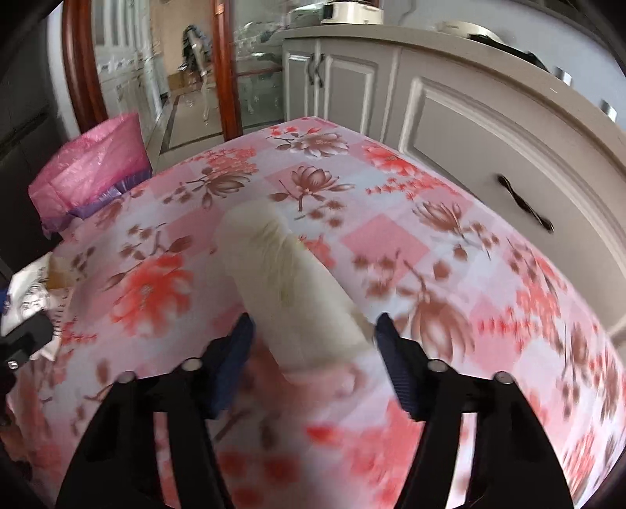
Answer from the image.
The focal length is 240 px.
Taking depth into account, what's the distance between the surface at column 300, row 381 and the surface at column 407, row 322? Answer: 76 millimetres
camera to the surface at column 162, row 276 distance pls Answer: 158 millimetres
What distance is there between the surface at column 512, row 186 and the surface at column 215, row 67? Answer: 1275 millimetres
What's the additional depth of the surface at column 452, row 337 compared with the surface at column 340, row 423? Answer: 30 millimetres
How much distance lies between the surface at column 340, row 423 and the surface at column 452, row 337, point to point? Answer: 90 millimetres
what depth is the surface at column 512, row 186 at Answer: 279 millimetres
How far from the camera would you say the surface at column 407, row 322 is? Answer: 143 millimetres
